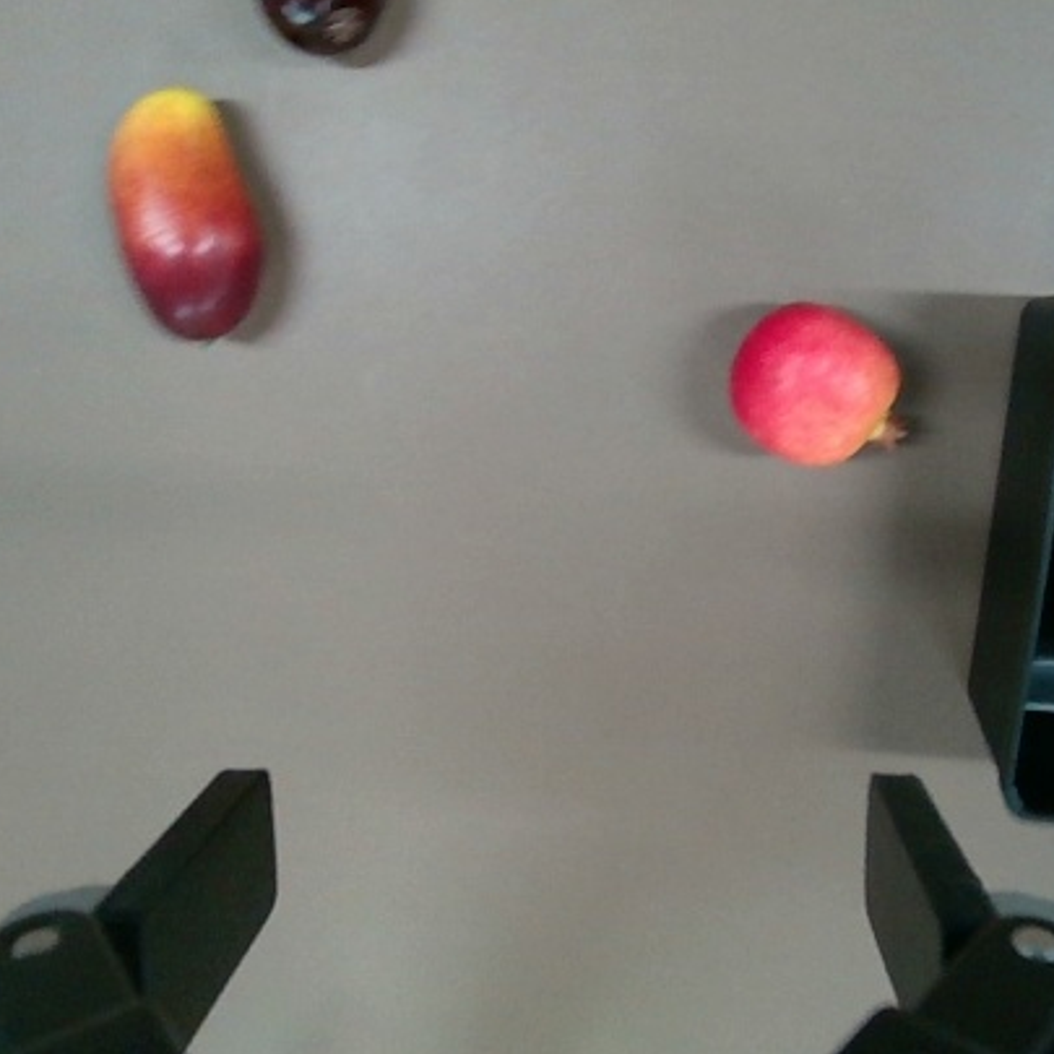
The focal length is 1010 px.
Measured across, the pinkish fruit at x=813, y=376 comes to 8 cm.
